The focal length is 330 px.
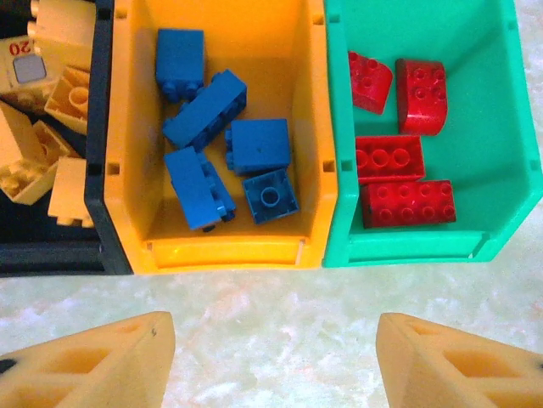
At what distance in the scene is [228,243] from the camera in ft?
0.666

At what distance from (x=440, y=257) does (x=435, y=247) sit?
0.033 ft

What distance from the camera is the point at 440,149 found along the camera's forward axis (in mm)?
266

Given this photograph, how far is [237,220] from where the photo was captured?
245mm

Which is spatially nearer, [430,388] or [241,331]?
[430,388]

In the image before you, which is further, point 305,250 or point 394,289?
point 394,289

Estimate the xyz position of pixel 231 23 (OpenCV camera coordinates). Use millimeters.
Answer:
(-28, -124, 229)

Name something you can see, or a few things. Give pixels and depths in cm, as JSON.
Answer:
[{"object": "orange-yellow bin", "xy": [316, 127], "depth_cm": 18.5}, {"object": "blue legos", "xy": [194, 185], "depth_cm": 20.1}, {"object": "green bin", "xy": [500, 127], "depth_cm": 20.9}, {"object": "black bin", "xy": [103, 212], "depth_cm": 17.3}]

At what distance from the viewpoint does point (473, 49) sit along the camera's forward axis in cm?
23.0

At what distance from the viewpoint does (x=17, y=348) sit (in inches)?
8.92

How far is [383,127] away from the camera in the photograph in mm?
269

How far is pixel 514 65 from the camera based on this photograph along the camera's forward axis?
20.1cm

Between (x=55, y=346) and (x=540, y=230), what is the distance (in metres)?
0.332

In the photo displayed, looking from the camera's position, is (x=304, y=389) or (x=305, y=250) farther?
(x=304, y=389)

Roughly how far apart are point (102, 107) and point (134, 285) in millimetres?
127

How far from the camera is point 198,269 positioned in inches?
8.34

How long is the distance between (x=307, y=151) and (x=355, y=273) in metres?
0.104

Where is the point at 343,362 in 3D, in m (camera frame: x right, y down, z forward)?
(0.052, 0.116, 0.242)
